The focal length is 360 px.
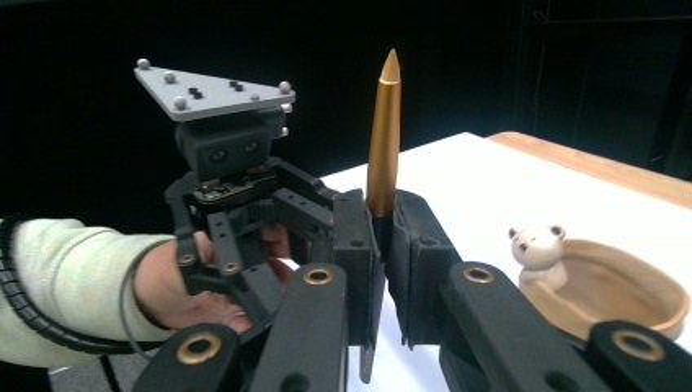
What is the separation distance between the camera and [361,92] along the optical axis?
1078 millimetres

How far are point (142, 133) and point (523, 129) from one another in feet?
4.459

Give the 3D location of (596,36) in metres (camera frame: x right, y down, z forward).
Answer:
(0.803, -0.508, 1.125)

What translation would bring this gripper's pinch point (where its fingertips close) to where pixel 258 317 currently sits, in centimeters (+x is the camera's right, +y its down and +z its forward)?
(-4.3, 4.2, 2.7)

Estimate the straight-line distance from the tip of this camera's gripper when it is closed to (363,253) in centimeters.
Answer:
3.8

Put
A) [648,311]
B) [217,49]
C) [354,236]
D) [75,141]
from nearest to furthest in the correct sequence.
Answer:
1. [354,236]
2. [648,311]
3. [75,141]
4. [217,49]

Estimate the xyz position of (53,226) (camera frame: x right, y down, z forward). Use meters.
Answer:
(-0.250, 0.026, 0.301)

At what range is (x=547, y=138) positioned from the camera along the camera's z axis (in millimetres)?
1460

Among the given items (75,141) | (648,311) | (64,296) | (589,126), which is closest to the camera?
(648,311)

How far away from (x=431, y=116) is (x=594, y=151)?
715 mm

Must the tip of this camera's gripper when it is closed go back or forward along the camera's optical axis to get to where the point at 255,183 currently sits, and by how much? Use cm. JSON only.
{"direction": "forward", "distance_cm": 10.0}

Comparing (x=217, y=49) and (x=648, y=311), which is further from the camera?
(x=217, y=49)

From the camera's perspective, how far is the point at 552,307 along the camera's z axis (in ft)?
0.645

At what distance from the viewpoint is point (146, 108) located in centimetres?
79.9

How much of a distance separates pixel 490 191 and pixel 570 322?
11.03 inches

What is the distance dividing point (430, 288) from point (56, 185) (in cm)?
93.8

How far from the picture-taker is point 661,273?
198mm

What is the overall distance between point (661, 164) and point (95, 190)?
1.822 meters

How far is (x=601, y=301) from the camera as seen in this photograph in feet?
0.772

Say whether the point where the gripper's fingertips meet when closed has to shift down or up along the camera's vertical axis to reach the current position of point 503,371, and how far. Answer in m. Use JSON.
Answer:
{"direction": "down", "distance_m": 0.018}

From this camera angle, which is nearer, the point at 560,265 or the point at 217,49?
the point at 560,265

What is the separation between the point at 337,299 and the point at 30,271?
1.048 feet

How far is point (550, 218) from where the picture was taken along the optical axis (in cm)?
38.6

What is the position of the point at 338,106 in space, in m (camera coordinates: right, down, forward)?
(-0.020, -0.263, 1.056)

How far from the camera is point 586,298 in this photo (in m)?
0.241

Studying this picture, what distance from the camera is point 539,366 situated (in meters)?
0.048

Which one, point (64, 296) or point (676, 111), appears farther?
point (676, 111)
